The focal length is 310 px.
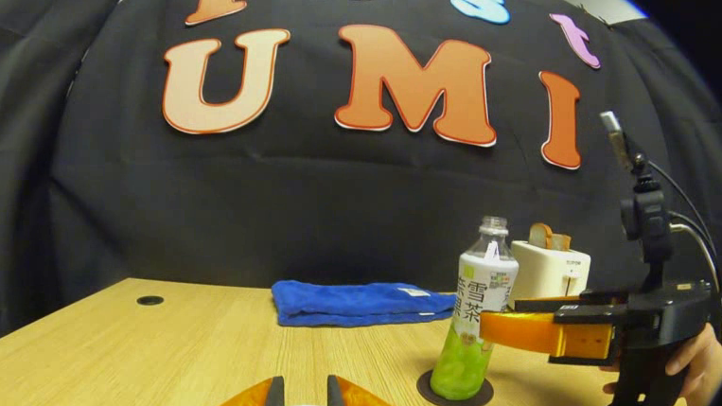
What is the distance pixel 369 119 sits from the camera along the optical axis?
2.110 ft

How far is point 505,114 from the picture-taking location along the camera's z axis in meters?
0.646

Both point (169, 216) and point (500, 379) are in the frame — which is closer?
point (500, 379)

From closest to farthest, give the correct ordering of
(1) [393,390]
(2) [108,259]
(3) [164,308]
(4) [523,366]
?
(1) [393,390]
(4) [523,366]
(3) [164,308]
(2) [108,259]

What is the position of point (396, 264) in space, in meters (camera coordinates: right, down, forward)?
(0.080, 0.152, 0.658)

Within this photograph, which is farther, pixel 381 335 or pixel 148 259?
pixel 148 259

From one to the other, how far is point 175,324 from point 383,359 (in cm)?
34.2

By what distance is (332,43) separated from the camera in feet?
2.097

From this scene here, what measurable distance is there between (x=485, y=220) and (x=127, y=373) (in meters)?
0.447

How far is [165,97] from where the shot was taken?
1.954 ft

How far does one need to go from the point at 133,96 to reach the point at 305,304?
2.363 ft

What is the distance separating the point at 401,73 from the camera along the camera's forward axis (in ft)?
2.120

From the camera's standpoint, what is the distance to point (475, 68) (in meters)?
0.645

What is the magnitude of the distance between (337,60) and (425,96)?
0.218 meters

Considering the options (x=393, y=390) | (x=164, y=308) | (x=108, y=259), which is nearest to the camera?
(x=393, y=390)

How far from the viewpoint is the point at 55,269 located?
46.9cm

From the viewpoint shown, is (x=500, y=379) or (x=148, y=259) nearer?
(x=500, y=379)

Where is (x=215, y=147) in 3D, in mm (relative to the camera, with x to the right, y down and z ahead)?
(-313, -152, 607)

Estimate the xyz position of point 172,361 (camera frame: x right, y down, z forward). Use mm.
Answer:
(-233, 223, 276)

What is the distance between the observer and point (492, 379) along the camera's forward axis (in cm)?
30.9

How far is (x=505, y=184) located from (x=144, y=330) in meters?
0.797

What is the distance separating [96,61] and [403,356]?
43.46 inches

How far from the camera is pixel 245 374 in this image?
0.948 ft
